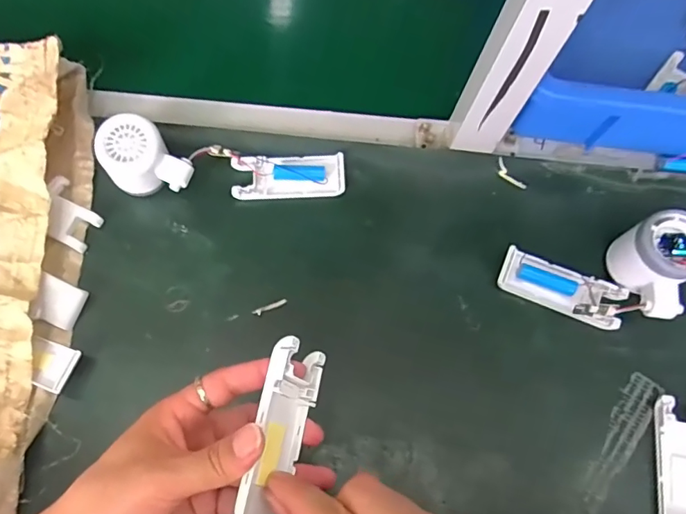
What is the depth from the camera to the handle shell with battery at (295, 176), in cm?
45.9
